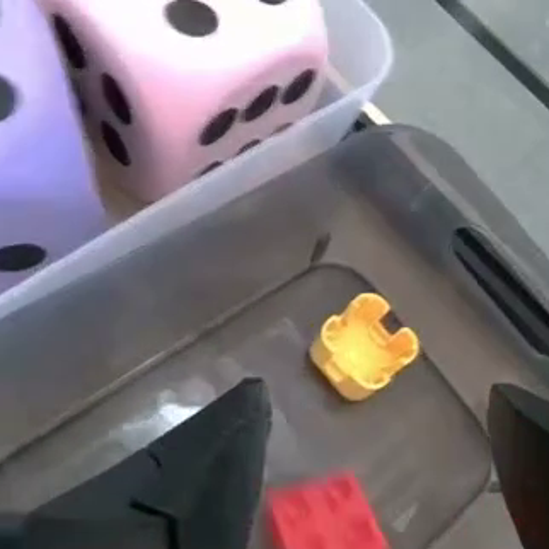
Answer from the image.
Q: gripper aperture needed for the yellow block @ (364, 341)? I need it in millimeters. Leave out the unit.
A: 31
Q: Which is nearer to the camera, would you say: the yellow block @ (364, 341) or the red block @ (328, 532)?
A: red block
Q: The pink die and the grey bin: which one is nearer to the camera?
A: pink die
